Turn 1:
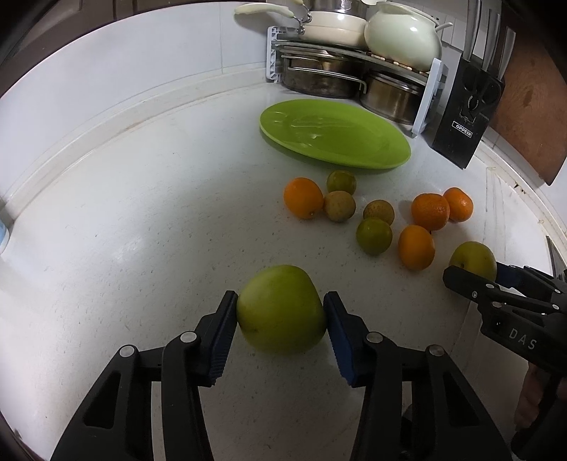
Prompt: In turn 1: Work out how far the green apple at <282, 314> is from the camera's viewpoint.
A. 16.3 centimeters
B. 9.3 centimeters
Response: B. 9.3 centimeters

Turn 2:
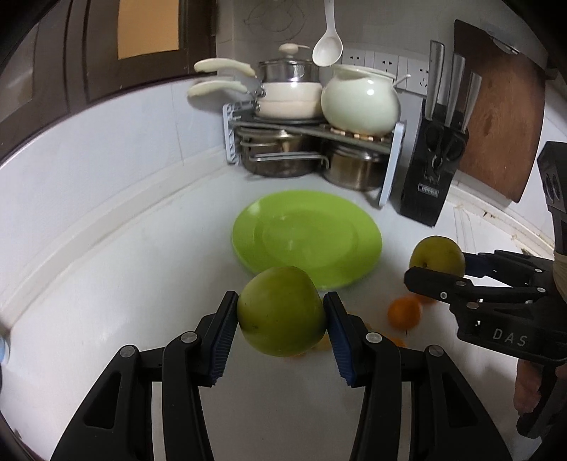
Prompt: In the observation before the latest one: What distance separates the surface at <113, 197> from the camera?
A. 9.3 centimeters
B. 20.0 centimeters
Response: B. 20.0 centimeters

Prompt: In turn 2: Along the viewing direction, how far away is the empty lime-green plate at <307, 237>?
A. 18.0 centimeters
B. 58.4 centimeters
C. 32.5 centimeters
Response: C. 32.5 centimeters

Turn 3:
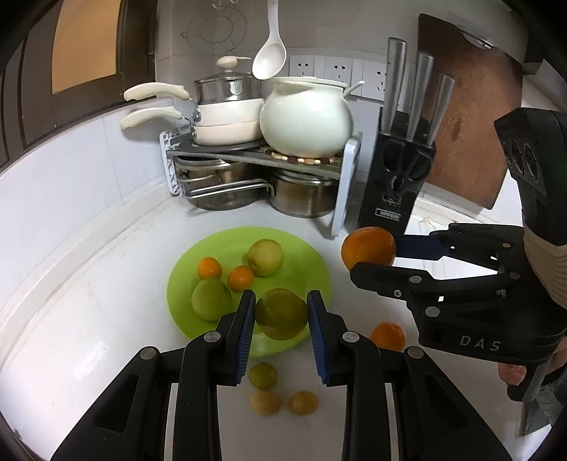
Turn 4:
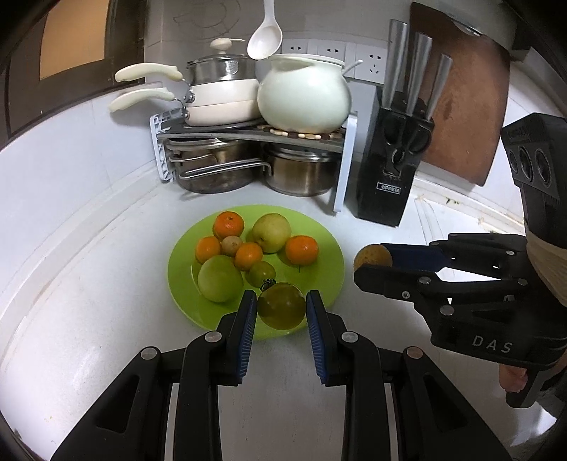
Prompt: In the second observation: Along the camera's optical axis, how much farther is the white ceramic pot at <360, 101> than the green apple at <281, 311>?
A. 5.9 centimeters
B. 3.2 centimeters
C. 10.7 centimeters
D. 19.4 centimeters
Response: D. 19.4 centimeters

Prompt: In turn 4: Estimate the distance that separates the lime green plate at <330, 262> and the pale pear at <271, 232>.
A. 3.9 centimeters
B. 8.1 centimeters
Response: B. 8.1 centimeters

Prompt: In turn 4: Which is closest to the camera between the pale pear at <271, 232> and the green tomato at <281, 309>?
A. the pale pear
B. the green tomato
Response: B. the green tomato

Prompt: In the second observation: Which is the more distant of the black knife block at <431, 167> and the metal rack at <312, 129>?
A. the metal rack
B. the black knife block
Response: A. the metal rack

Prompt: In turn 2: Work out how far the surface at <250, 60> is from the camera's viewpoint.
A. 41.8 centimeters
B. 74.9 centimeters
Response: A. 41.8 centimeters

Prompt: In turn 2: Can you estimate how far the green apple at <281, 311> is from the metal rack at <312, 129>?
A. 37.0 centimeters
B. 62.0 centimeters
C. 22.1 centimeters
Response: A. 37.0 centimeters

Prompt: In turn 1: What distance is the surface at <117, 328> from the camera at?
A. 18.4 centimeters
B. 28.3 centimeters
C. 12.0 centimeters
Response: C. 12.0 centimeters

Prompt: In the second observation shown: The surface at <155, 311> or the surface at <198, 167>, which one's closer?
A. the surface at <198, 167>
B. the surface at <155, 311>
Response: B. the surface at <155, 311>

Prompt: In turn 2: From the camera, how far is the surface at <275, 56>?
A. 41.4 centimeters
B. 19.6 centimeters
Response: A. 41.4 centimeters

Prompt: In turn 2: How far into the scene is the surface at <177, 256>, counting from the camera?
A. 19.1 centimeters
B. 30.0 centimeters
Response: B. 30.0 centimeters

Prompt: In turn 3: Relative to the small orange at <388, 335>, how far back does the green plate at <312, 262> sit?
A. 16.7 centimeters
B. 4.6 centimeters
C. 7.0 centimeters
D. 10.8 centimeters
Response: D. 10.8 centimeters

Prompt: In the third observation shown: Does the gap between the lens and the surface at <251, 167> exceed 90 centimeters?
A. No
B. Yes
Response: A. No

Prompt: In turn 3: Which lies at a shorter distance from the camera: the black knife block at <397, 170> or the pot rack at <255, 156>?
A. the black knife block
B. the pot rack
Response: A. the black knife block

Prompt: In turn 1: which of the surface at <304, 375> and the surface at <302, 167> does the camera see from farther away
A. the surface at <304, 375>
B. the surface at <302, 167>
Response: B. the surface at <302, 167>

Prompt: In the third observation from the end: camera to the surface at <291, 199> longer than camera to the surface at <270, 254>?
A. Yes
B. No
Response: A. Yes

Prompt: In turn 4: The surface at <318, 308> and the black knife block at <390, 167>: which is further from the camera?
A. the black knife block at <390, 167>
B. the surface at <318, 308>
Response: A. the black knife block at <390, 167>

